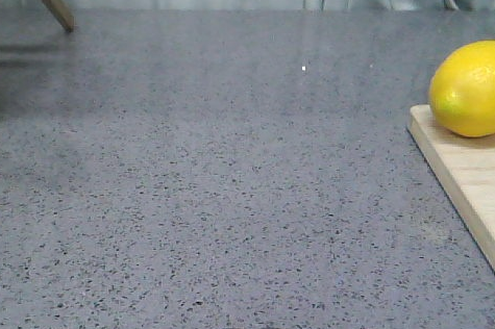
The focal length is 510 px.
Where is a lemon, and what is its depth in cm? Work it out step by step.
Pixel: (483, 90)
Edge pixels: (472, 42), (494, 132)
Apparent size = √((494 − 472)² + (132 − 42)²) = 93 px
Real size ≈ 6.6 cm
Distance = focal length × real size / apparent size = 510 × 6.6 / 93 = 36.2 cm
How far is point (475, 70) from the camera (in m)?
0.35
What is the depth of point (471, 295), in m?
0.28
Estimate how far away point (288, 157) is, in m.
0.40
